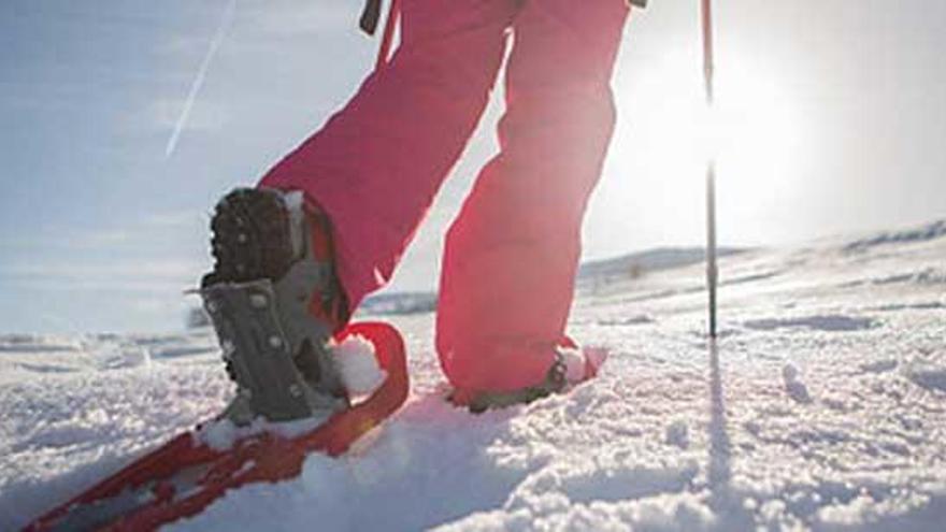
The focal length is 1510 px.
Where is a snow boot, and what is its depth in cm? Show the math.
Location: (274, 304)
Edge pixels: (259, 188), (289, 418)
Apparent size = sqrt((289 - 259)^2 + (418 - 188)^2) = 232 px
Actual size ≈ 25.0 cm
Distance from the camera = focal length * actual size / apparent size = 1510 * 25.0 / 232 = 162.7 cm
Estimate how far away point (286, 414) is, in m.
1.634
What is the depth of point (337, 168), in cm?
173.9
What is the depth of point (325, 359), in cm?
166.1
